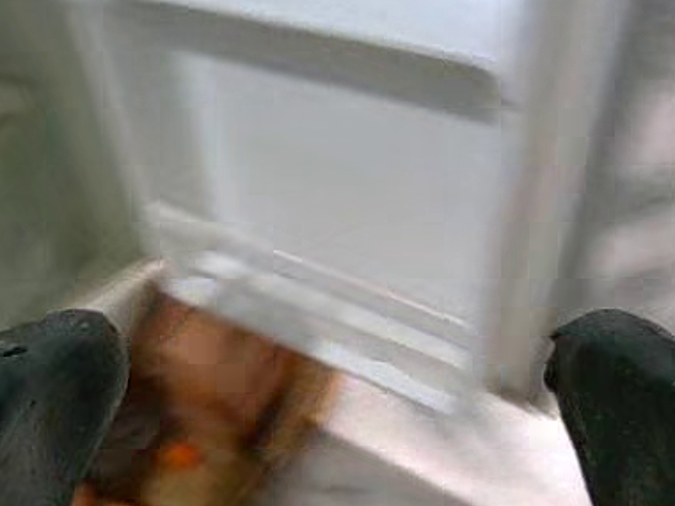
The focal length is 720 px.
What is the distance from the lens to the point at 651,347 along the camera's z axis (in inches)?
3.43

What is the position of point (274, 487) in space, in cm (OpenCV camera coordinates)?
(-8.5, 31.4, 94.3)

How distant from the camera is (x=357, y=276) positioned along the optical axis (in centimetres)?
58.5

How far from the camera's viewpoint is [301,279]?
2.076 ft

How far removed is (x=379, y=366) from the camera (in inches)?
23.77

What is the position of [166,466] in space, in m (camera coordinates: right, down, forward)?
(-0.225, 0.280, 0.916)

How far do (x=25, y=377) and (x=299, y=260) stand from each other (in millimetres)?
541

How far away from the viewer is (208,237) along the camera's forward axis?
669 millimetres

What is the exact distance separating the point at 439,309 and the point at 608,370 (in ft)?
1.55

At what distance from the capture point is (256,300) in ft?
2.15

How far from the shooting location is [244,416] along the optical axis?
3.003 feet

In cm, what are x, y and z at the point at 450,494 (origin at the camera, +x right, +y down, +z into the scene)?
(14.8, 32.0, 94.9)

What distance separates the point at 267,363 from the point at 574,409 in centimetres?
85.1

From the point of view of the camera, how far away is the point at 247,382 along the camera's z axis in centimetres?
89.2

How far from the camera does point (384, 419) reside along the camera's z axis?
3.343 ft

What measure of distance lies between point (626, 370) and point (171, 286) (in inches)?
25.87
